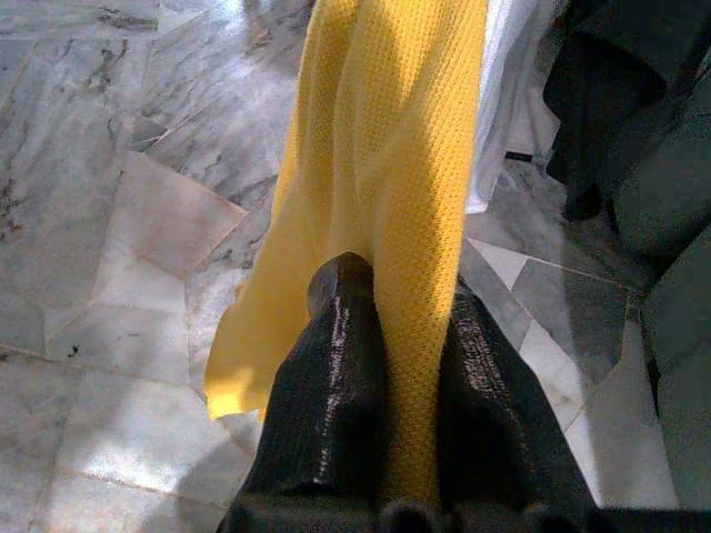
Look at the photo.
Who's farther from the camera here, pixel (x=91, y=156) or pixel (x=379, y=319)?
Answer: pixel (x=91, y=156)
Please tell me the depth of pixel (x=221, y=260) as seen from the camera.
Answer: 89.9 cm
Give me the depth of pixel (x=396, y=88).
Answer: 7.8 cm
